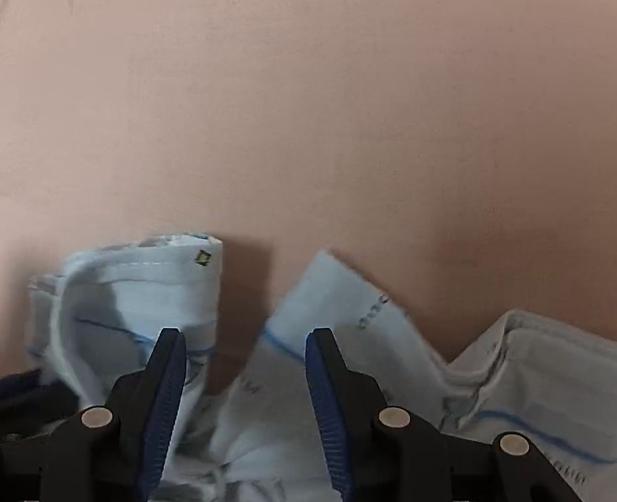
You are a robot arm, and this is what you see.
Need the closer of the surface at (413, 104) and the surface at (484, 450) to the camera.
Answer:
The surface at (484, 450) is closer.
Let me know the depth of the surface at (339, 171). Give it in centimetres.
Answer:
Its depth is about 12.1cm.
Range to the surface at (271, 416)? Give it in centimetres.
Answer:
Roughly 12.5cm.
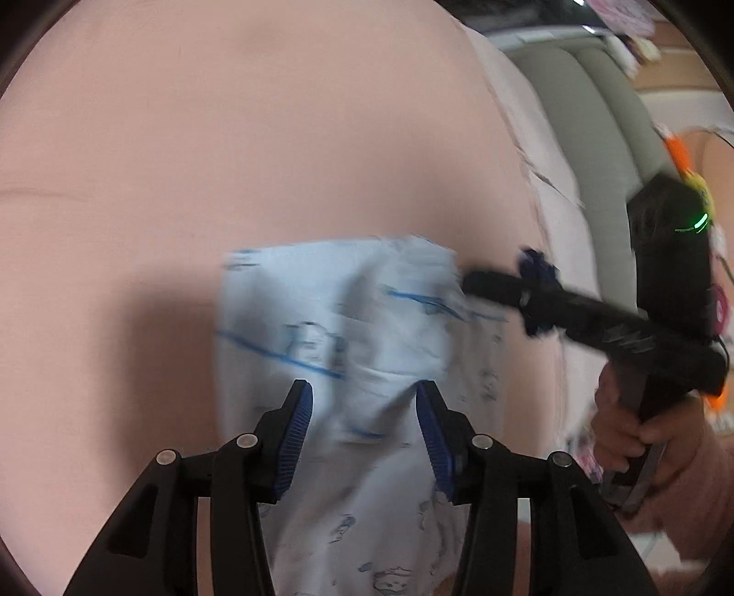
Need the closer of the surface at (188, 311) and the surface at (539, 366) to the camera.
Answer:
The surface at (188, 311) is closer.
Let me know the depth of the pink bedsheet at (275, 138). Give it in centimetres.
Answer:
Its depth is about 12.3cm.
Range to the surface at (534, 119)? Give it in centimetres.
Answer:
Roughly 52.1cm.
